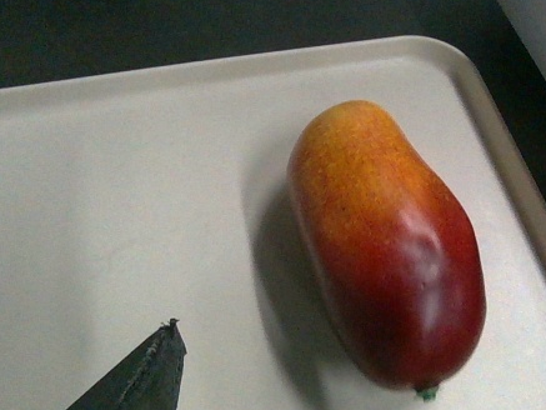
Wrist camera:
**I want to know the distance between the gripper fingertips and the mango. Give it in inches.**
about 2.5 inches

